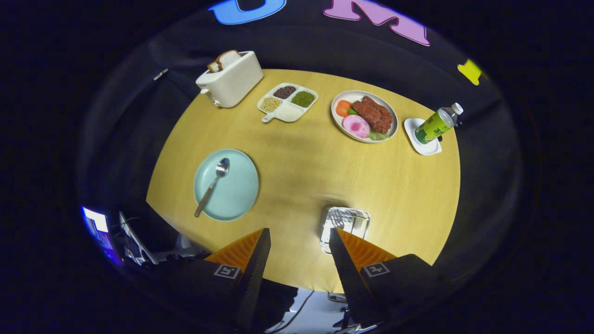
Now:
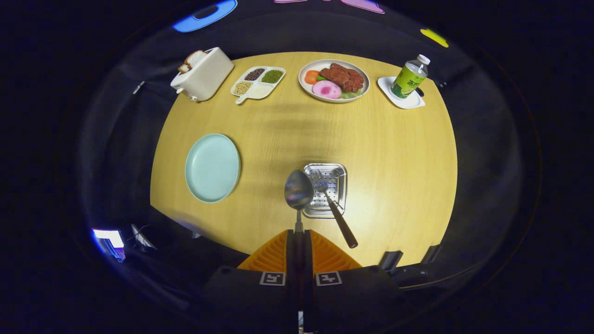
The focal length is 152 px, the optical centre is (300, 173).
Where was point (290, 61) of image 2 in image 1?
[322, 84]
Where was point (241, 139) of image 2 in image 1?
[262, 161]
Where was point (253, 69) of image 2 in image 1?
[283, 85]
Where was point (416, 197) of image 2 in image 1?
[415, 239]
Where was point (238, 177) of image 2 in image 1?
[253, 201]
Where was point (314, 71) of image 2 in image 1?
[346, 101]
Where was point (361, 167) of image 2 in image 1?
[374, 209]
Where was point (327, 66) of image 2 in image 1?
[360, 98]
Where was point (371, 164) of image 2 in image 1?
[384, 208]
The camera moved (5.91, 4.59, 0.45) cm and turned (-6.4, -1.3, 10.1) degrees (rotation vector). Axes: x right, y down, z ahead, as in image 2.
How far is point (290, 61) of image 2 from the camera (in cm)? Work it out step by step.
Match in image 1: (322, 84)
Lens distortion: too large to triangulate
Estimated depth ≈ 39.7 cm
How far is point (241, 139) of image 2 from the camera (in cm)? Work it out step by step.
Match in image 1: (262, 161)
Lens distortion: too large to triangulate
Estimated depth ≈ 37.8 cm
